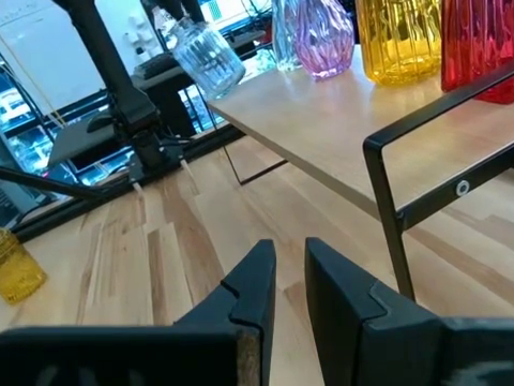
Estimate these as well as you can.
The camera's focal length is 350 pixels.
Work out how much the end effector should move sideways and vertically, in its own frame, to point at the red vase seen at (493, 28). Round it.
Right by 12 centimetres, then up by 7 centimetres.
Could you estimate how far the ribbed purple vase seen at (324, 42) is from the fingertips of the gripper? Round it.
30 centimetres.
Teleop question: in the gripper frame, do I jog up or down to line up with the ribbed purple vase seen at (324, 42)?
Up.
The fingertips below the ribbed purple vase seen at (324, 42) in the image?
Yes.
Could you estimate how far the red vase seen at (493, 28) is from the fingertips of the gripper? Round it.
18 centimetres.
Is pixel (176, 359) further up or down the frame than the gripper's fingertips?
Down.
